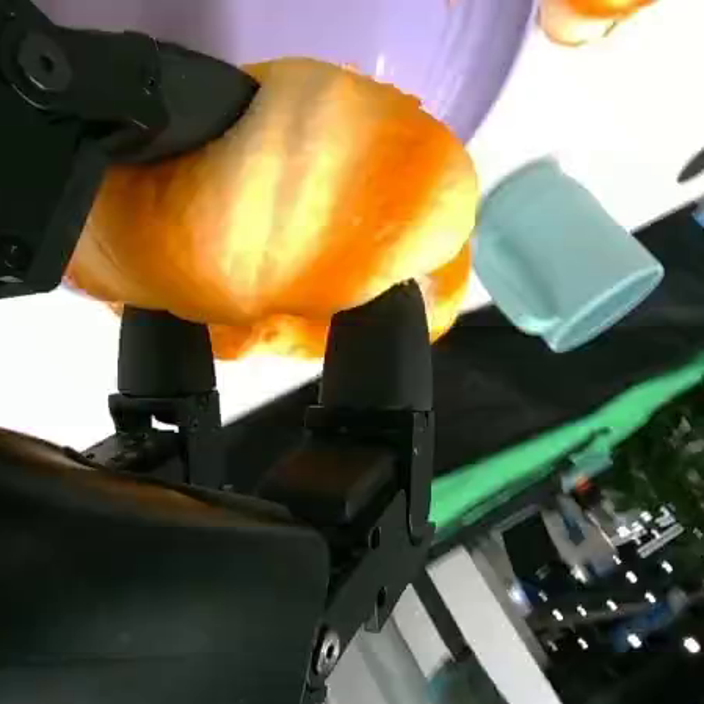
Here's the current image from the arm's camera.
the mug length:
12 centimeters
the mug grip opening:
8 centimeters
